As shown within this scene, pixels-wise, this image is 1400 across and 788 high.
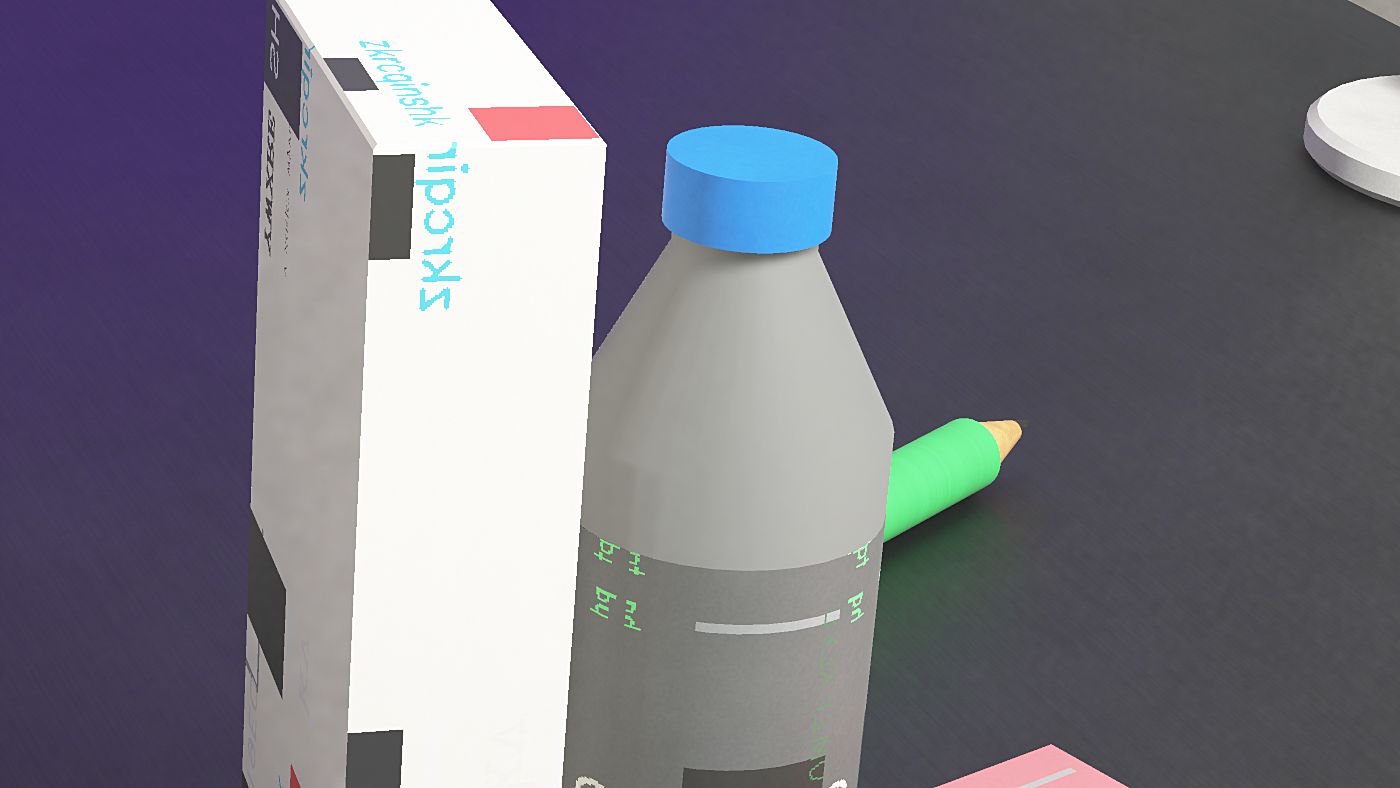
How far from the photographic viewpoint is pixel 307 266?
2.060 ft

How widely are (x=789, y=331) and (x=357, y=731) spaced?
0.332 feet

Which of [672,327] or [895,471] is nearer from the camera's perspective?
[672,327]

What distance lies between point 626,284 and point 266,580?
0.362 m

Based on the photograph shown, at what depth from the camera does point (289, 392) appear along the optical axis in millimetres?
649

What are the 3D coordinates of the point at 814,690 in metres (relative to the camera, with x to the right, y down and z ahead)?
(0.020, 0.053, 0.646)

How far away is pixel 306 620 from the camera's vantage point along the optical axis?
643 millimetres

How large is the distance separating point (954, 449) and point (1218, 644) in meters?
0.089

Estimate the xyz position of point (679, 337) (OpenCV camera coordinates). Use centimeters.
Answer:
(-0.4, -1.0, 62.8)

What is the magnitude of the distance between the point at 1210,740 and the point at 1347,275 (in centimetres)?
31.7

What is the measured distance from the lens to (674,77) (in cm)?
121.3

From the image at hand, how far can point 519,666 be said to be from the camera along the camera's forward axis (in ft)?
2.023

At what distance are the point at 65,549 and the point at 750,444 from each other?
27.0 centimetres

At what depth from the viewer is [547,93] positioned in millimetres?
603

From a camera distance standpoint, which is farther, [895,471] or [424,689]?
[895,471]

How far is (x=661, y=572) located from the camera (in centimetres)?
63.2

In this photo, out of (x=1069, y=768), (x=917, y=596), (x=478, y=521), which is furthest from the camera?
(x=917, y=596)

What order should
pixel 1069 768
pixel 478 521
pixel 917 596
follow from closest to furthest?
1. pixel 478 521
2. pixel 1069 768
3. pixel 917 596

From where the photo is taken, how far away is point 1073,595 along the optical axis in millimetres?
862

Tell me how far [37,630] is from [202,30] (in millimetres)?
453

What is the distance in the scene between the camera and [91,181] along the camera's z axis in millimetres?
1075

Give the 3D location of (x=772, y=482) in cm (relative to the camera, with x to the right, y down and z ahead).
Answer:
(1.3, 1.5, 62.5)
